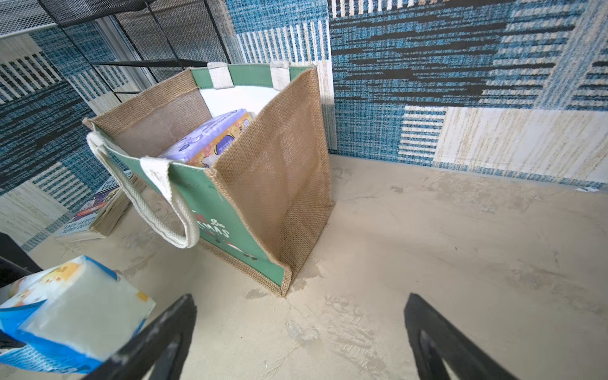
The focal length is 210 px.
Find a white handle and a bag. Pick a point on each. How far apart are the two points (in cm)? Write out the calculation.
White handle: pixel (155, 167), depth: about 17.7 cm
Bag: pixel (254, 205), depth: about 22.1 cm
Offset in the image plane: about 8.0 cm
Depth offset = 22.1 - 17.7 = 4.4 cm
Total distance = sqrt(offset in the image plane^2 + depth offset^2) = sqrt(8.0^2 + 4.4^2) = 9.1 cm
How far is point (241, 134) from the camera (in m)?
0.183
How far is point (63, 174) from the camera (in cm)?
57.9
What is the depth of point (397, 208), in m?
0.379
